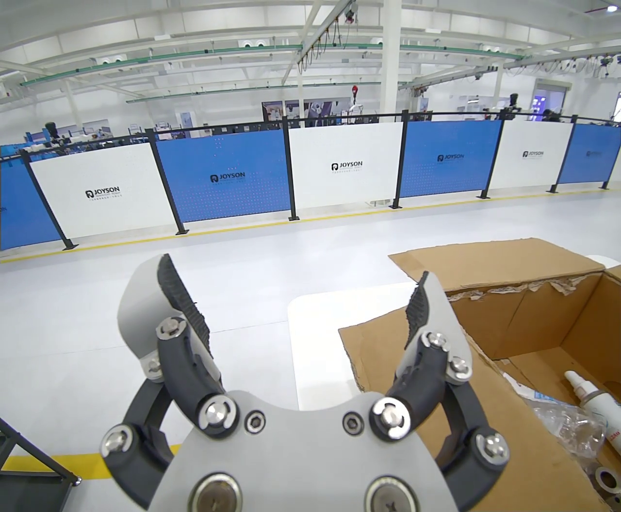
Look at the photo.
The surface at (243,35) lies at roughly 6.49m from the camera.
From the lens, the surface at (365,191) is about 2.94m away.
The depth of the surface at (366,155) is 2.76m.
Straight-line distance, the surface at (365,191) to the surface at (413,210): 0.68m.
